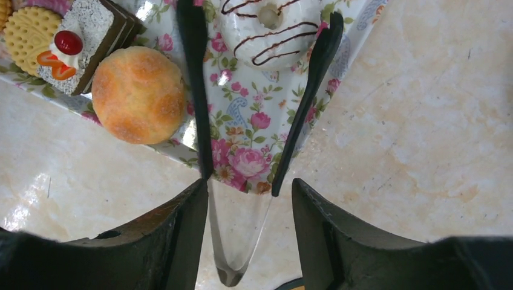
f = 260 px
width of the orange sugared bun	6 cm.
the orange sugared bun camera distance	17 cm.
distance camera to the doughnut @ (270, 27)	16 cm.
